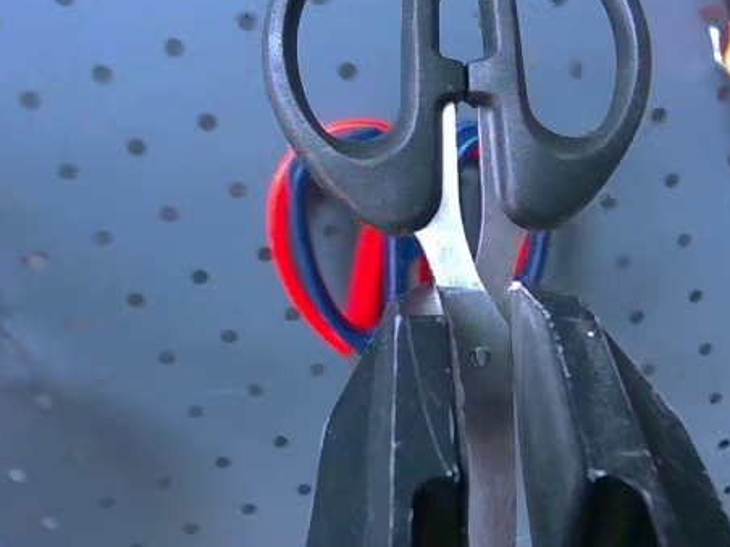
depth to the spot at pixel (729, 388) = 247 mm
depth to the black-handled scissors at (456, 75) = 98 mm
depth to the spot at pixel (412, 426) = 68 mm
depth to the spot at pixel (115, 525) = 267 mm
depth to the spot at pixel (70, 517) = 266 mm
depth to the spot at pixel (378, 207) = 97 mm
